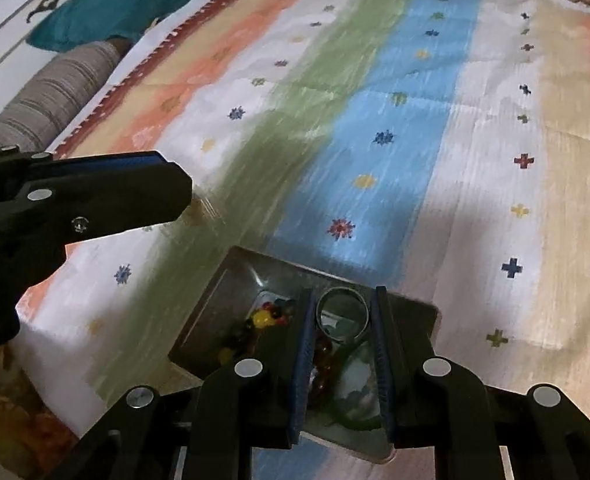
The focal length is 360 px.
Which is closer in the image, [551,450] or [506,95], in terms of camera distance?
[551,450]

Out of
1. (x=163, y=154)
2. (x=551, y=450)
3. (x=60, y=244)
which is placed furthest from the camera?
(x=163, y=154)

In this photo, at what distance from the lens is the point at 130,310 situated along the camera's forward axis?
0.997 ft

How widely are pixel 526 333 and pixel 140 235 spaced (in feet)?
1.18

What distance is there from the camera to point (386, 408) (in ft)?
0.24

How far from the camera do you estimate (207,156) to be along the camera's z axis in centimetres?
38.9

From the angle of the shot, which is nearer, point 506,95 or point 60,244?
point 60,244

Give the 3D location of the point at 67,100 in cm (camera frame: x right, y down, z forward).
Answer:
(-45.3, -25.3, 55.4)

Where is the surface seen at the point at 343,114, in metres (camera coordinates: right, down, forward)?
(0.051, -0.137, 0.375)

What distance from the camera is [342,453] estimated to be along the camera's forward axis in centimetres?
20.3

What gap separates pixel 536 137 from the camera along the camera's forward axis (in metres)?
0.29

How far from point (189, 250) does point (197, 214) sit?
0.04 meters

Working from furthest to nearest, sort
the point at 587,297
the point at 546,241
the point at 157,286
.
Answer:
the point at 157,286, the point at 546,241, the point at 587,297

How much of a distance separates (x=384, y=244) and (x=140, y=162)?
8.42 inches

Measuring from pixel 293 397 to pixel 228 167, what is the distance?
322mm

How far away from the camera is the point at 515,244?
0.24 metres

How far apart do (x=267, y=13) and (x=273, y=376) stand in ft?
2.22

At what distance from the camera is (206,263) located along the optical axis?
1.018 ft

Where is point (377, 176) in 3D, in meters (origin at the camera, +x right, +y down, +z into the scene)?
(0.075, -0.058, 0.318)

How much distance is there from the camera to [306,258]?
294mm

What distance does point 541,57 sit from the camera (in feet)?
1.14

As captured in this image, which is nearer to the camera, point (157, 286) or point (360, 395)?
point (360, 395)

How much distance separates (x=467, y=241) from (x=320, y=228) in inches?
4.83
